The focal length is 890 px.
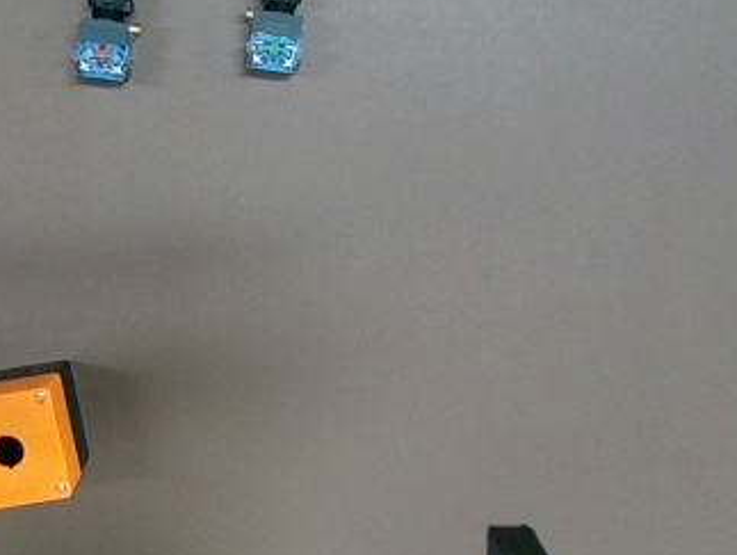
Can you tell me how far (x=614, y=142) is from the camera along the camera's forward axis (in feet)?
2.072

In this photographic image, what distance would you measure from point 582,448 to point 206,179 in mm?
340

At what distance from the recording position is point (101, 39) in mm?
550

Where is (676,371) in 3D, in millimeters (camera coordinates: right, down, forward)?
(223, 67, 672)

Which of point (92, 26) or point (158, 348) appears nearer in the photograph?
point (92, 26)

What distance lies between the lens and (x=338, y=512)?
2.189 ft

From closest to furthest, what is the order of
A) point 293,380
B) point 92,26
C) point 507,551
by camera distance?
point 507,551 → point 92,26 → point 293,380

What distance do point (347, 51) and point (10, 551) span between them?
441mm

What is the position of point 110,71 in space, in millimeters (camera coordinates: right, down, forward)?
(-168, -134, 557)

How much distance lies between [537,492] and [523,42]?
1.078 ft

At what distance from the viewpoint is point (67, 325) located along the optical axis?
61.5 centimetres

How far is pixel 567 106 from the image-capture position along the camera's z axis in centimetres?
62.2

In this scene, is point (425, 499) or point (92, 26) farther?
point (425, 499)

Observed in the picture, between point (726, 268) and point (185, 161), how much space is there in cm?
39.4

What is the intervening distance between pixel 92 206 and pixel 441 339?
0.870 ft

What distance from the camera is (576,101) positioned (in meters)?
0.623

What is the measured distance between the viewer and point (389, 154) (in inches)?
24.23

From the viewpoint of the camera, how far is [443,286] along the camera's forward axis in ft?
2.098

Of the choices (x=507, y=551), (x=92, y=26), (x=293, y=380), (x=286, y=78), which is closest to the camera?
(x=507, y=551)

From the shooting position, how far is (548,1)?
0.606 meters

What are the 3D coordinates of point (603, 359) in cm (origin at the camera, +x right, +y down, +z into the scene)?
(16.9, 5.9, 66.4)

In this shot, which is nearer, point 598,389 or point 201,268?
point 201,268

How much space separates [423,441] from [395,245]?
14.8 cm
